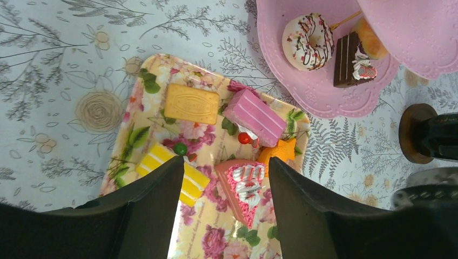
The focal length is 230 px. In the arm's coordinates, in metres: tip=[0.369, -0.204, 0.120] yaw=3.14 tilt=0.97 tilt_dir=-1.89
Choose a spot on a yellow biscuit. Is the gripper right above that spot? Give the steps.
Yellow biscuit: at (191, 102)
Going straight down, the gripper lands at: (186, 152)
Gap right in the image ≈ 0.003 m
Gap up in the image ≈ 0.051 m
Image right, in the arm's axes = (cos(yaw), sin(yaw)) = (cos(3.14), sin(3.14)) = (-1.000, 0.002)
Image up, in the arm's axes = (-sin(yaw), cos(yaw)) = (-0.002, -1.000)
Move = gap right · image right + gap up · image up = 0.003 · (-1.000, 0.002) + 0.051 · (-0.002, -1.000) = (-0.003, -0.051) m
Goal = tip + move = (0.369, -0.204) + (-0.003, -0.051) = (0.366, -0.255) m
Length of the move = √((-0.003)² + (-0.051)²) = 0.051 m
Lined up (within 0.02 m)? 0.051 ≥ 0.02, so no
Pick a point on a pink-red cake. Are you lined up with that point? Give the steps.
Pink-red cake: at (241, 172)
Going straight down, the gripper lands at: (186, 152)
Gap right in the image ≈ 0.046 m
Gap up in the image ≈ -0.020 m
Image right, in the arm's axes = (cos(yaw), sin(yaw)) = (cos(3.14), sin(3.14)) = (-1.000, 0.002)
Image up, in the arm's axes = (-sin(yaw), cos(yaw)) = (-0.002, -1.000)
Move = gap right · image right + gap up · image up = 0.046 · (-1.000, 0.002) + (-0.020) · (-0.002, -1.000) = (-0.046, 0.020) m
Goal = tip + move = (0.369, -0.204) + (-0.046, 0.020) = (0.323, -0.184) m
Length of the move = √((-0.046)² + 0.020²) = 0.050 m
Lined up (within 0.02 m)? 0.050 ≥ 0.02, so no
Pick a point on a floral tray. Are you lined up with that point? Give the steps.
Floral tray: at (210, 236)
Going straight down, the gripper lands at: (186, 152)
Gap right in the image ≈ 0.028 m
Gap up in the image ≈ -0.094 m
Image right, in the arm's axes = (cos(yaw), sin(yaw)) = (cos(3.14), sin(3.14)) = (-1.000, 0.002)
Image up, in the arm's axes = (-sin(yaw), cos(yaw)) = (-0.002, -1.000)
Move = gap right · image right + gap up · image up = 0.028 · (-1.000, 0.002) + (-0.094) · (-0.002, -1.000) = (-0.028, 0.094) m
Goal = tip + move = (0.369, -0.204) + (-0.028, 0.094) = (0.341, -0.110) m
Length of the move = √((-0.028)² + 0.094²) = 0.098 m
Lined up (within 0.02 m)? 0.098 ≥ 0.02, so no
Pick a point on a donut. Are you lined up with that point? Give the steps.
Donut: at (307, 42)
Going straight down, the gripper lands at: (186, 152)
Gap right in the image ≈ 0.134 m
Gap up in the image ≈ 0.126 m
Image right, in the arm's axes = (cos(yaw), sin(yaw)) = (cos(3.14), sin(3.14)) = (-1.000, 0.002)
Image up, in the arm's axes = (-sin(yaw), cos(yaw)) = (-0.002, -1.000)
Move = gap right · image right + gap up · image up = 0.134 · (-1.000, 0.002) + 0.126 · (-0.002, -1.000) = (-0.134, -0.126) m
Goal = tip + move = (0.369, -0.204) + (-0.134, -0.126) = (0.235, -0.330) m
Length of the move = √((-0.134)² + (-0.126)²) = 0.184 m
Lined up (within 0.02 m)? 0.184 ≥ 0.02, so no
